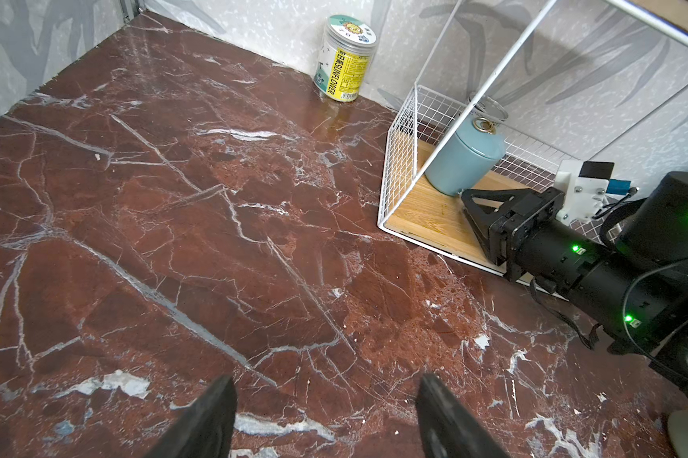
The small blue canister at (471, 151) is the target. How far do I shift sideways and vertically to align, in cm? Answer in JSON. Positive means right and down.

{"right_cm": 17.9, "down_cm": -2.8}

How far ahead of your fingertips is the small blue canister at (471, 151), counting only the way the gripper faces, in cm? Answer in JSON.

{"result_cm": 27.3}

